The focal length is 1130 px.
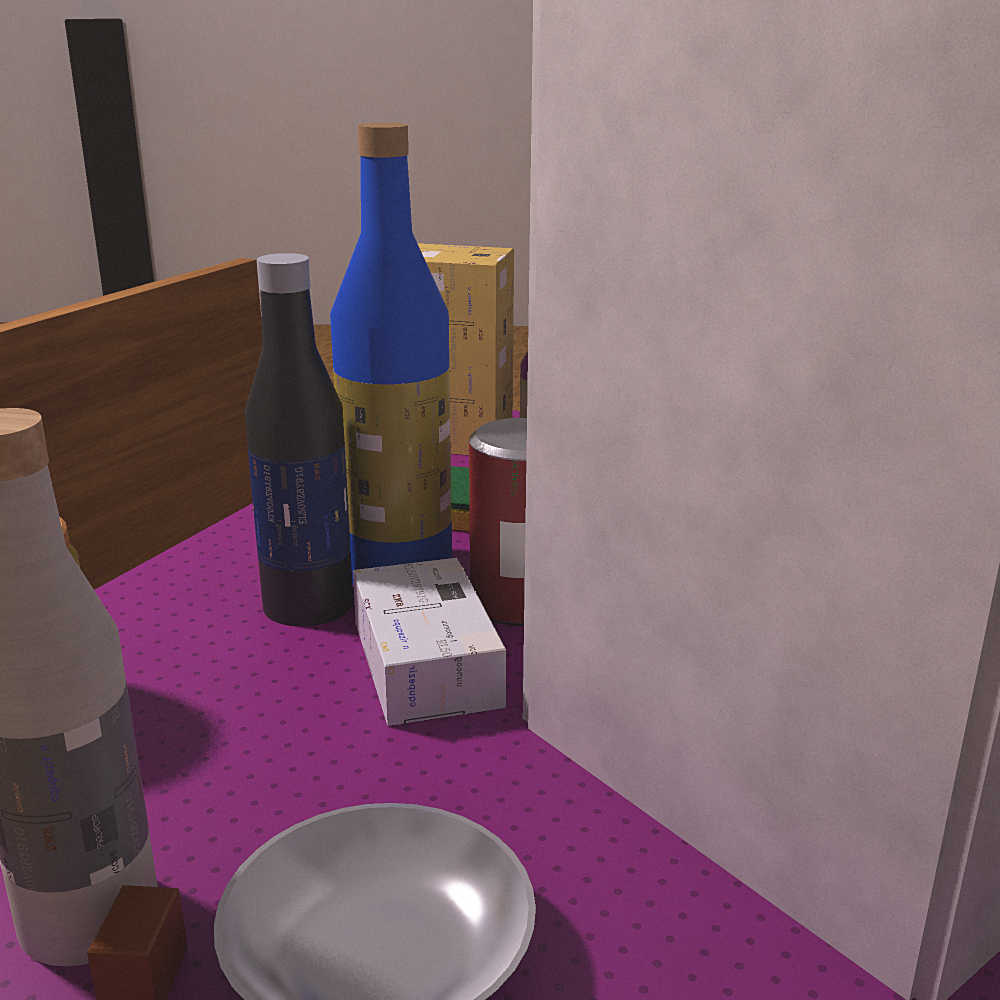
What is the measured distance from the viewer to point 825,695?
451mm

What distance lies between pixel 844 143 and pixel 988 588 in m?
0.158

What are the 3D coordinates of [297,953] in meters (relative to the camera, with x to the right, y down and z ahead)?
(-0.085, 0.190, 0.474)

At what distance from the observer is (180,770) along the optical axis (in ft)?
1.944

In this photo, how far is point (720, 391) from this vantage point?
1.490ft

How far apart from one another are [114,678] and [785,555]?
10.62 inches

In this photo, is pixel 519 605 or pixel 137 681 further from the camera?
pixel 519 605

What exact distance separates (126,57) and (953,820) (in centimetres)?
380.2

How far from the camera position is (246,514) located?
2.907 feet

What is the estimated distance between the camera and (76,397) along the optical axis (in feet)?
3.396

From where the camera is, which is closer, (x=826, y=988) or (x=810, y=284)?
(x=810, y=284)

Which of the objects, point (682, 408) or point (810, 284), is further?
point (682, 408)

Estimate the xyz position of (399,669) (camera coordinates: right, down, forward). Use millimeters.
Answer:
(-55, 92, 616)

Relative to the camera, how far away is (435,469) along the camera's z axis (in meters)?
0.744

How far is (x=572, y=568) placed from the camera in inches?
22.03

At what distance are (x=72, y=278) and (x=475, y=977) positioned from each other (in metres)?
3.923

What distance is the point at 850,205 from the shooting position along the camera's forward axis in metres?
0.387
